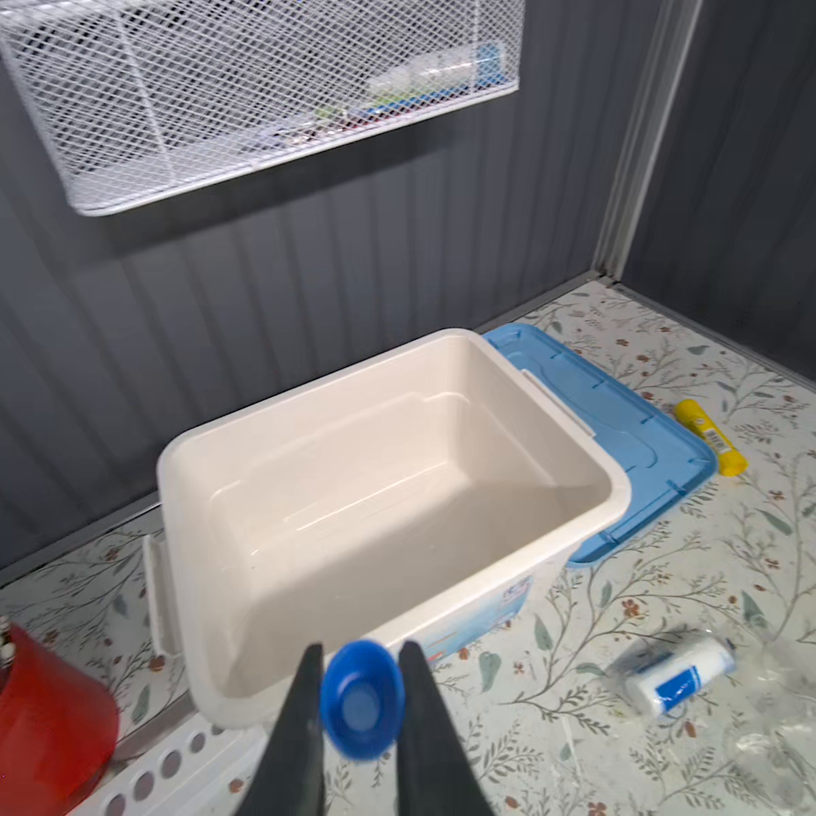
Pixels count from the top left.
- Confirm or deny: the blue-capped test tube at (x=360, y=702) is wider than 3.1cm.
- no
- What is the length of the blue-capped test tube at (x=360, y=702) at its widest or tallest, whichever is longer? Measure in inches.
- about 1in
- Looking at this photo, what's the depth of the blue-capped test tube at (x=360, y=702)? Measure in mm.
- about 76mm
